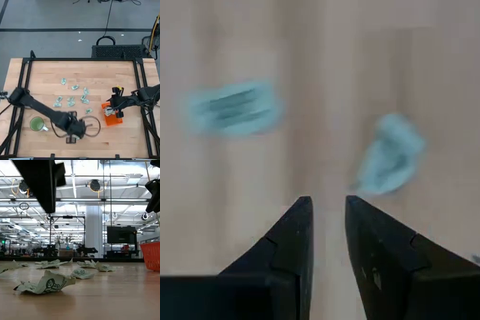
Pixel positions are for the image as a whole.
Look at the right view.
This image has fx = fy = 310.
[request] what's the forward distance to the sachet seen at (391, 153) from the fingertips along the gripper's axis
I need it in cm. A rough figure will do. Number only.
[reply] 8
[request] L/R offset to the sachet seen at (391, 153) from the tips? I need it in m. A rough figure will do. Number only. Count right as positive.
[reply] 0.05
